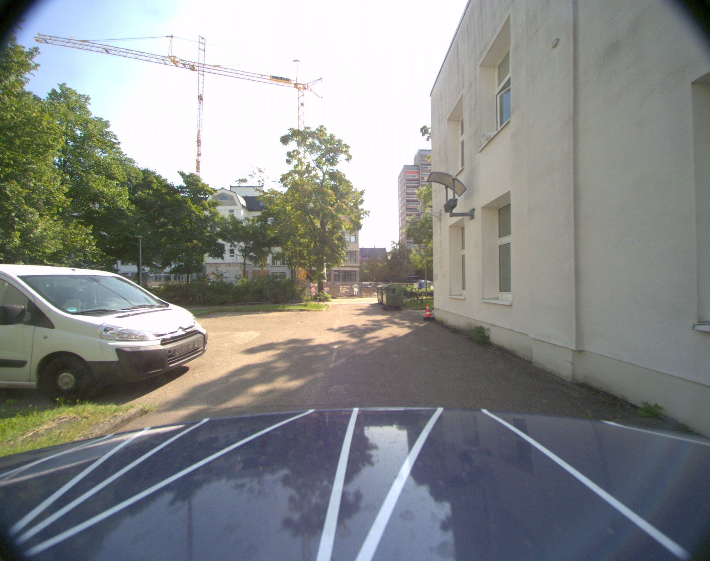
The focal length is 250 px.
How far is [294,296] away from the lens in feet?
64.4

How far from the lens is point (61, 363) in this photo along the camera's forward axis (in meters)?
3.10

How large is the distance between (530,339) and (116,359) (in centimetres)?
610

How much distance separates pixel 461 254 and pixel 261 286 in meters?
16.3

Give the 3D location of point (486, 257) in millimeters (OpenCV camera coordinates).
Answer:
(3118, -625, 5957)

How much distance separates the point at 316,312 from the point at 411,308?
5.95 m

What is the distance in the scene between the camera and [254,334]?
810 centimetres

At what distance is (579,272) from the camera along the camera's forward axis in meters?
3.33

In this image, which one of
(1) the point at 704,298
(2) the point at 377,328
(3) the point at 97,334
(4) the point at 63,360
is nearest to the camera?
(1) the point at 704,298

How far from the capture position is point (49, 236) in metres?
10.4

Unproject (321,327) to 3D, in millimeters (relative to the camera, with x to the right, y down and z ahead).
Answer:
(-1281, 1620, 9166)

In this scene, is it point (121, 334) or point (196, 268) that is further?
point (196, 268)

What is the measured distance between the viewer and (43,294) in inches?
139

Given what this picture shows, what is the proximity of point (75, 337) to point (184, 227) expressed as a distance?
21375mm

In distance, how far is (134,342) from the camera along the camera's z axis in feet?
11.6

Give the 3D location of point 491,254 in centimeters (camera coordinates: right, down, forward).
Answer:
(322, -69, 597)

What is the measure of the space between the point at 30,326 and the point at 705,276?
730 cm

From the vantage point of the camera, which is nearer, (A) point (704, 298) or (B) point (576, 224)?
(A) point (704, 298)

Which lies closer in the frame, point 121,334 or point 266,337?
point 121,334

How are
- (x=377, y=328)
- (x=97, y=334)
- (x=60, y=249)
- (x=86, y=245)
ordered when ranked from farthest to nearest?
(x=86, y=245) > (x=60, y=249) > (x=377, y=328) > (x=97, y=334)

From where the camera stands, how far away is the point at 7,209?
8.01 metres

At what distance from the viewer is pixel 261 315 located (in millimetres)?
12541

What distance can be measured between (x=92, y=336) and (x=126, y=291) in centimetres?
193
